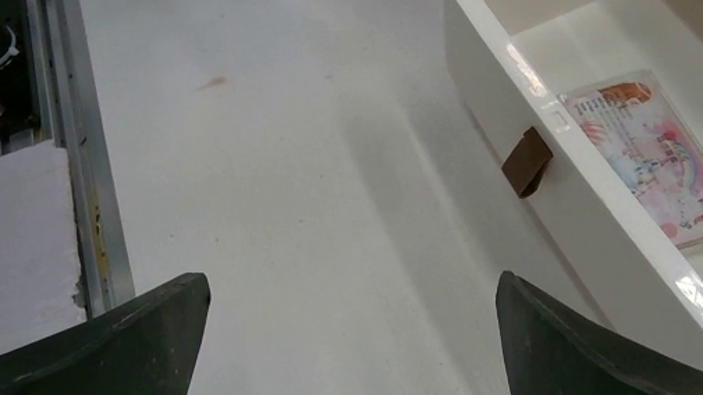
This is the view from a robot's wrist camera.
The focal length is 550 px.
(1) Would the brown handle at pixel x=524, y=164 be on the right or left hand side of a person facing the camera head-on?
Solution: left
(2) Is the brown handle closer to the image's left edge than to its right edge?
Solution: no
